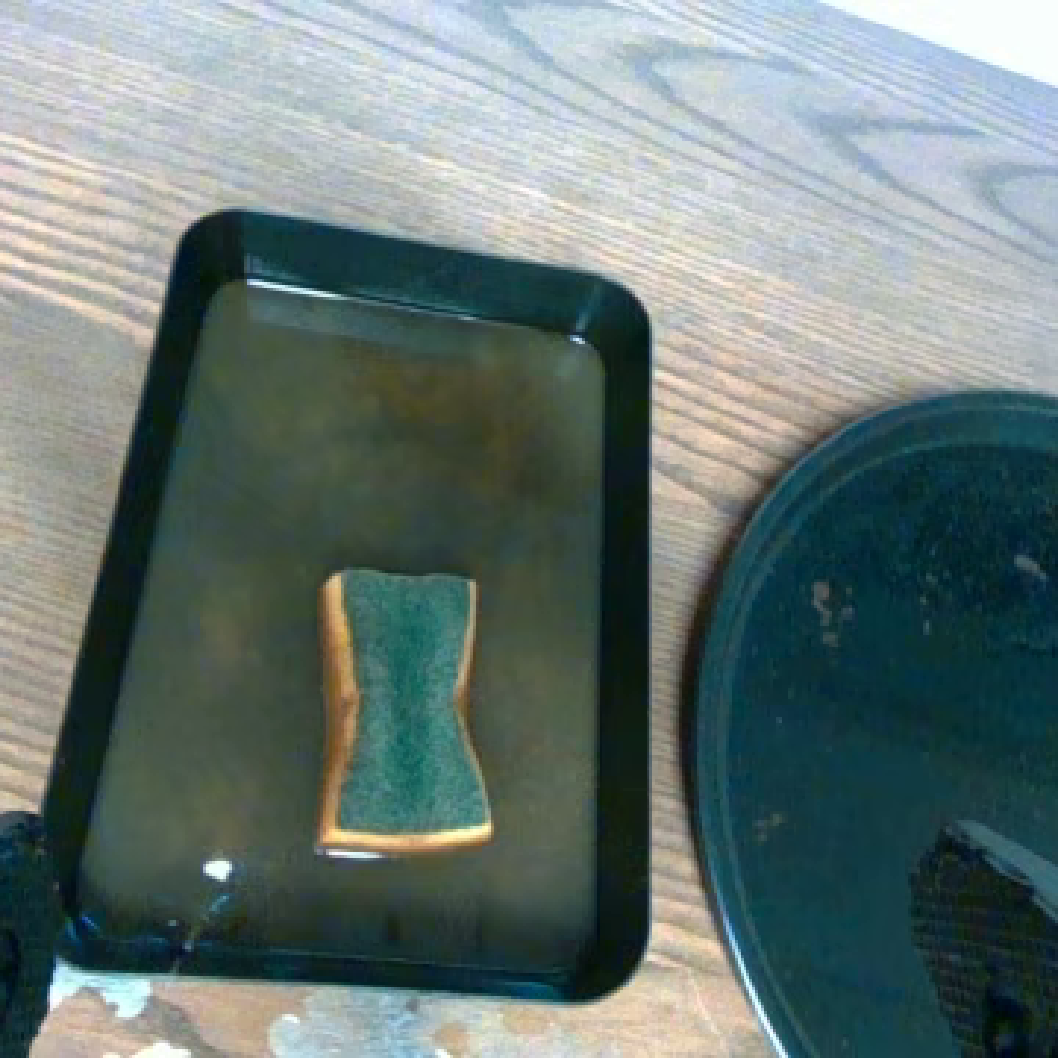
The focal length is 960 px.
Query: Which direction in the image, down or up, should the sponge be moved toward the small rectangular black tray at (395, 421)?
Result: up
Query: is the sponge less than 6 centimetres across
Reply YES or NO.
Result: YES.
